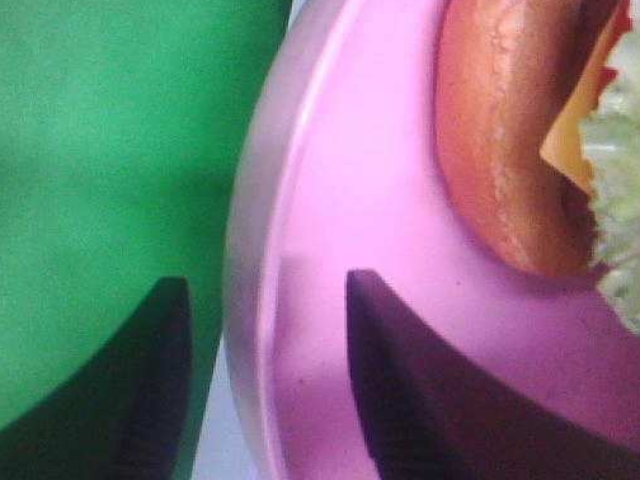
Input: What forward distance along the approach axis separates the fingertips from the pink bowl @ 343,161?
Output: 0.040 metres ahead.
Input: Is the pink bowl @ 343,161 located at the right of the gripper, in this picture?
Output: Yes.
